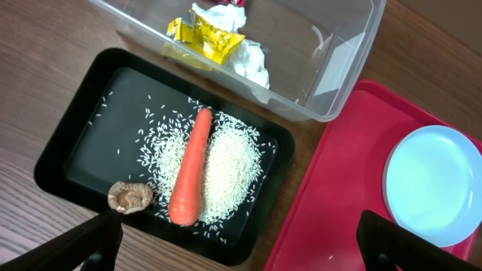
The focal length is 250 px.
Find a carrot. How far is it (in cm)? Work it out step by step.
Position in the image: (184, 203)
Endpoints: (182, 225), (195, 121)
Size in the image = sqrt((195 - 182)^2 + (225 - 121)^2) = 105 px
Actual size ≈ 13.0 cm
Distance = focal length * actual size / size in the image = 250 * 13.0 / 105 = 31.0 cm
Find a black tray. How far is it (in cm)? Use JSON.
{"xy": [80, 165], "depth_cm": 31.3}
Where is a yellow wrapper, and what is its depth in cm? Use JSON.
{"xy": [215, 42], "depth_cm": 29.2}
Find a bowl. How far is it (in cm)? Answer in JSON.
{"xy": [432, 178], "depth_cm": 39.5}
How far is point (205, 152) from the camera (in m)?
0.32
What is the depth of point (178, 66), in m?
0.34
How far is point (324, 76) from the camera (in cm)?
35.3
